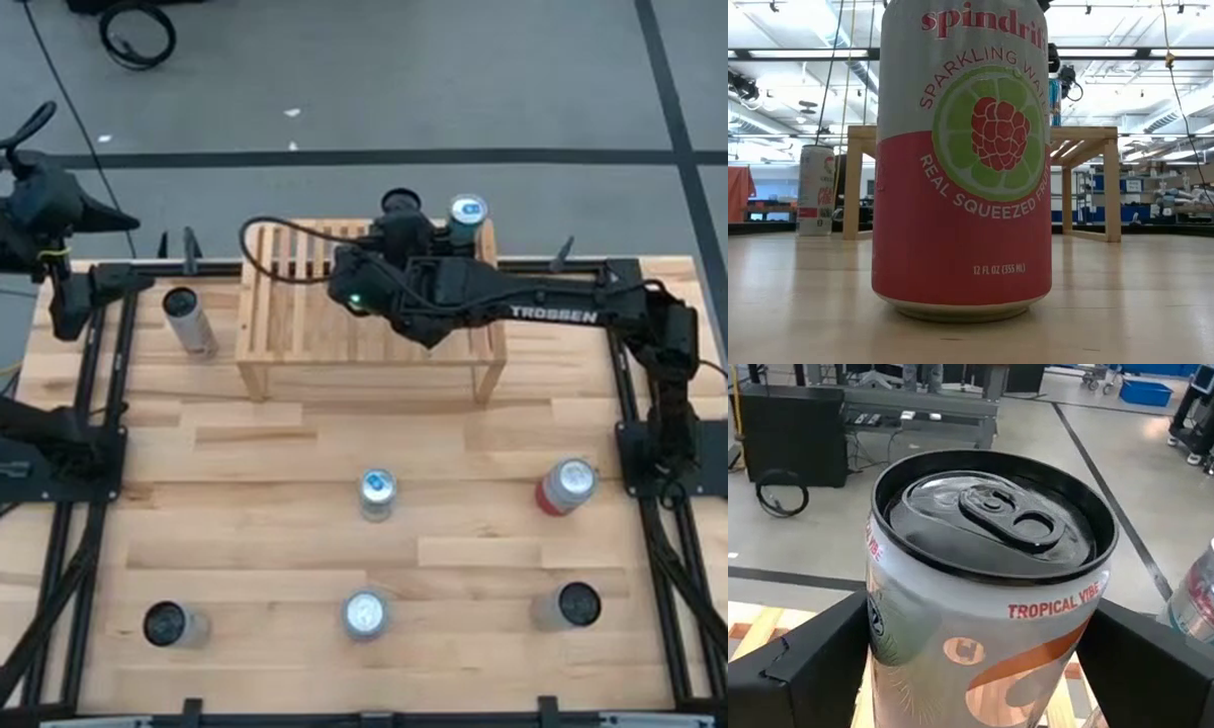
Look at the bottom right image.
Input: What's the range from the camera to the black-topped can located at 989,617 (centimetres)?
Output: 7.3 cm
Input: What is the depth separation between pixel 1139,664 and pixel 1192,462, the farther of the two (centimetres)?
Output: 326.0 cm
Input: Need depth of pixel 991,390 from the camera. Answer in centimetres.
Output: 241.4 cm
Input: Estimate the camera's range to pixel 1064,438. Answer in centimetres.
Output: 351.9 cm
Input: Need depth of pixel 1099,576 from the camera. Answer in centimetres.
Output: 8.1 cm
Input: How far does pixel 993,454 lie from the point of view of this shot (centimetres)?
Output: 10.7 cm
Input: What distance is there between the black-topped can located at 989,617 and pixel 993,454 (centimetres)?
Output: 5.3 cm
